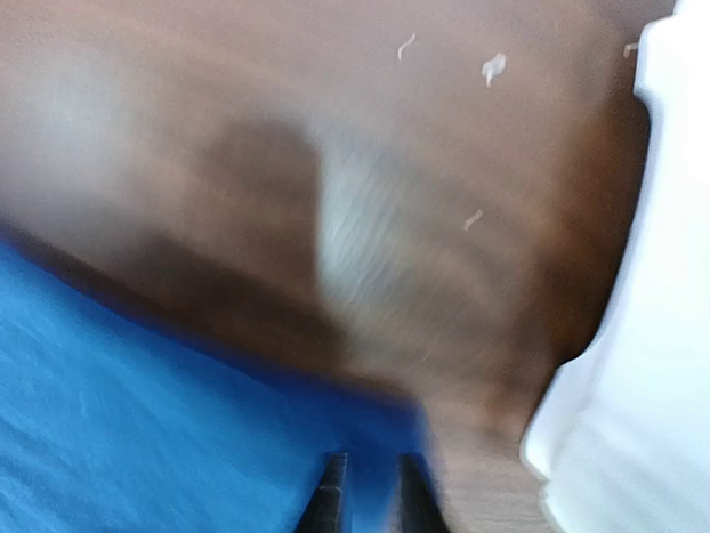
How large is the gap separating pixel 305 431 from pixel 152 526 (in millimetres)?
73

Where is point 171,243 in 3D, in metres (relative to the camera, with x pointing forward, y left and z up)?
(0.106, 0.054, 0.007)

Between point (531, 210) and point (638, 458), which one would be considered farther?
point (531, 210)

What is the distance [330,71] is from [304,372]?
3.70 inches

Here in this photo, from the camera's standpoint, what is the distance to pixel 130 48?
0.10 m

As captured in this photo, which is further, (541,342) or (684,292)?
(541,342)

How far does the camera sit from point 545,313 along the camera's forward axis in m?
0.13

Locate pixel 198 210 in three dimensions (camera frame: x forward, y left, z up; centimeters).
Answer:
(10.6, 4.6, 1.6)

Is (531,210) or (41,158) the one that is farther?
(531,210)

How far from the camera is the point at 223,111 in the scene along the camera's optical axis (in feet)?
0.34

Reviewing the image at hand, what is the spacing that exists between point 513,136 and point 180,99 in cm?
11.0

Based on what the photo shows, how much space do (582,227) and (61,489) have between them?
0.732 ft

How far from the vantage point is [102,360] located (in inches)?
3.93

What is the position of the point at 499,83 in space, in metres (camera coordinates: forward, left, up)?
(0.119, -0.051, 0.064)

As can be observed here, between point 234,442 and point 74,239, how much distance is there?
0.08 meters

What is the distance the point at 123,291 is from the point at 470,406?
0.12m

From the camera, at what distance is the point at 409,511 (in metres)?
0.06

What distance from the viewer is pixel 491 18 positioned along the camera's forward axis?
0.380ft

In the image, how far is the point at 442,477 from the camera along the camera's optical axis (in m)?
0.13

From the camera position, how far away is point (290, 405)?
0.12 m

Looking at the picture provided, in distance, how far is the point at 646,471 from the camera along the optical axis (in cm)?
8.3
